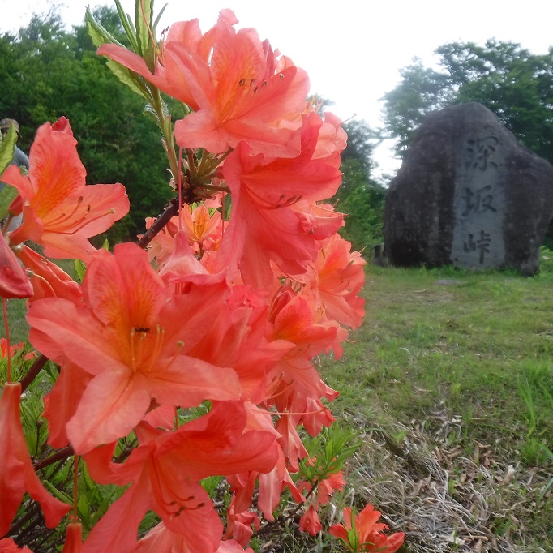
**Question:** Of pixel (61, 195) and pixel (168, 378), which lies nearer to the camera? Reply in plain English.
**Answer:** Pixel (168, 378) is closer to the camera.

**Question:** Looking at this photo, is pixel (288, 310) or pixel (54, 154) farther from where the picture was taken? Reply in plain English.
**Answer:** Pixel (288, 310) is deeper.

**Question:** how far between the orange azalea flower seen at (130, 345) and the red-orange flower seen at (226, 87)
I need it in inches. Round it. Reply in plain English.
**Answer:** It comes to 3in.

**Question:** How far off is pixel (288, 310) from pixel (54, 154)? I need it in inches. Round it. Reply in plain English.
**Answer:** Somewhere around 4in.

**Question:** Is the orange azalea flower seen at (130, 345) more distant from the camera than 5in? Return a boolean.
**Answer:** true

**Question:** From where this photo was taken, how far away is the red-orange flower seen at (226, 87)? I need it in inches. Round it. Reply in plain English.
**Answer:** Somewhere near 9in.

